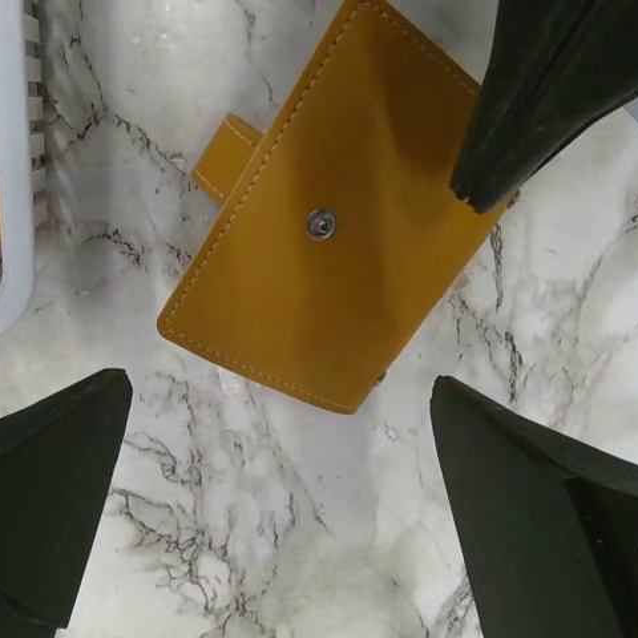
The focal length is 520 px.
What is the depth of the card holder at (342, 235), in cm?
14.2
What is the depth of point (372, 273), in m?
0.15
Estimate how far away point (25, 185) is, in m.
0.12
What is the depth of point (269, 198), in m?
0.14
